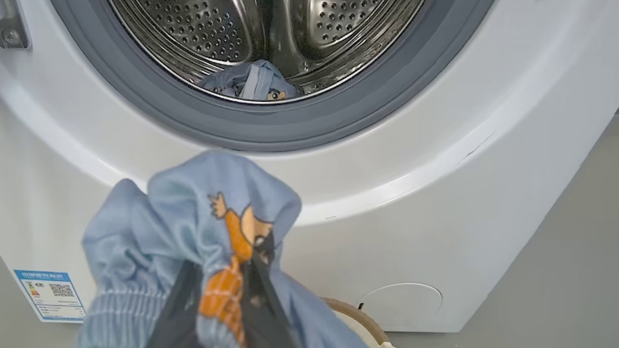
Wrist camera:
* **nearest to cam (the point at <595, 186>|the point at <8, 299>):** The point at <8, 299>
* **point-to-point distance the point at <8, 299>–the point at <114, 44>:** 42.5 cm
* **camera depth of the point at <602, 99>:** 33.6 cm
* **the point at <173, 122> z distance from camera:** 31.5 cm
